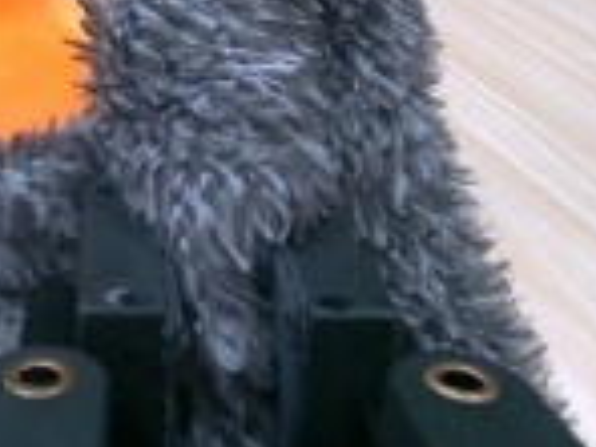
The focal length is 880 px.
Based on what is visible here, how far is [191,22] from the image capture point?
86 millimetres

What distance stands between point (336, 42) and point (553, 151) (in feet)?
0.82

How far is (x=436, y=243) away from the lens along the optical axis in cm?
9.7

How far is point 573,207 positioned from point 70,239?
24.4cm

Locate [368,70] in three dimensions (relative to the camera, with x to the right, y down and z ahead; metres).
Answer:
(0.007, -0.016, 0.092)

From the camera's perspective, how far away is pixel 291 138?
87 millimetres

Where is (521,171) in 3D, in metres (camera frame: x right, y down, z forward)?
(0.073, -0.018, 0.319)

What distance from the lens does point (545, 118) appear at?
0.34m

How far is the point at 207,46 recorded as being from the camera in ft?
0.28

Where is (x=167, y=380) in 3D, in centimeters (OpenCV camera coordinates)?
(-1.2, 1.4, 7.7)

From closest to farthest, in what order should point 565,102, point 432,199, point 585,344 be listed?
1. point 432,199
2. point 585,344
3. point 565,102

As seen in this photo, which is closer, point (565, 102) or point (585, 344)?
point (585, 344)

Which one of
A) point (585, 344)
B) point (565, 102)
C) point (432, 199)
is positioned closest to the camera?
point (432, 199)

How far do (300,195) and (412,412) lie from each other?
2.6cm

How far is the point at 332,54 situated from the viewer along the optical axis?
9.2cm

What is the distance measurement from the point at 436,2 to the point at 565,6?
0.172ft

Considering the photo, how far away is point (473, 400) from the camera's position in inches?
2.81

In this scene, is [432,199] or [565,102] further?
[565,102]

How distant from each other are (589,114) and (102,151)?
0.931ft

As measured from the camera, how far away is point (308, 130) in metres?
0.09

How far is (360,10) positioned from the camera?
3.65 inches
